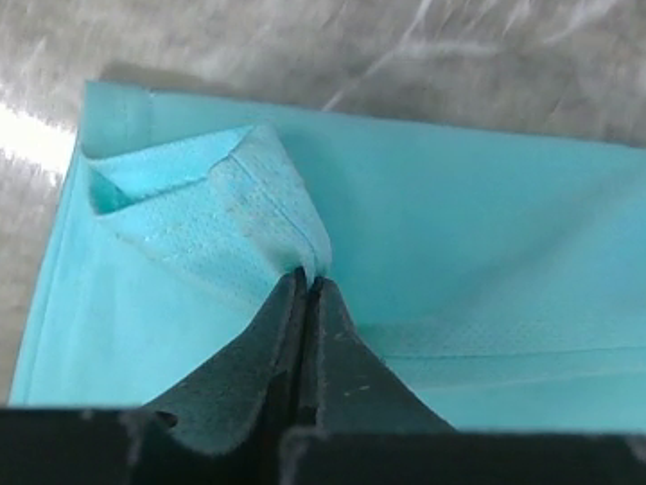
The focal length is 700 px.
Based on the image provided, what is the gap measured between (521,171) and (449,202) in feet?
0.078

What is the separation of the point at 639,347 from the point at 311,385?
0.531ft

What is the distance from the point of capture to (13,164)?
0.203m

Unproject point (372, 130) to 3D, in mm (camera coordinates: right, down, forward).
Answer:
(14, -32, 196)

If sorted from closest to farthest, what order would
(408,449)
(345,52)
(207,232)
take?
(408,449)
(207,232)
(345,52)

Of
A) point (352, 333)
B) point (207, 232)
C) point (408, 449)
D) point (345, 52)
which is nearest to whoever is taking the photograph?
point (408, 449)

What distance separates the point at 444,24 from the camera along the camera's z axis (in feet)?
0.647

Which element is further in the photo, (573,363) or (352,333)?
(573,363)

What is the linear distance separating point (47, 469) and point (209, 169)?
5.64 inches

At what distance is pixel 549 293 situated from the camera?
0.208m

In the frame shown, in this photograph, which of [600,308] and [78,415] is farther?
[600,308]

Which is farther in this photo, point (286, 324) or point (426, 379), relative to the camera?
point (426, 379)

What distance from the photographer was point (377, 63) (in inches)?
7.88

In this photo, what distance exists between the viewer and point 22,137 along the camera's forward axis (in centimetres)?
20.1

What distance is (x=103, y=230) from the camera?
19.5 cm

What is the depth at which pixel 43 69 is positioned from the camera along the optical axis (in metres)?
0.195

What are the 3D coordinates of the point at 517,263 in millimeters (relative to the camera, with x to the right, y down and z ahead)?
(57, 6, 206)

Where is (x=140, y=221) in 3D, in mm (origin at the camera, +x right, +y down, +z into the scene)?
(-47, -5, 183)

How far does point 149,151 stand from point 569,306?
0.129 m

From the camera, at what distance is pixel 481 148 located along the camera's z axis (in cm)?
20.2

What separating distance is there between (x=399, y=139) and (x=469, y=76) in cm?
2.9

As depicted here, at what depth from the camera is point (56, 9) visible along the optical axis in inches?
7.47
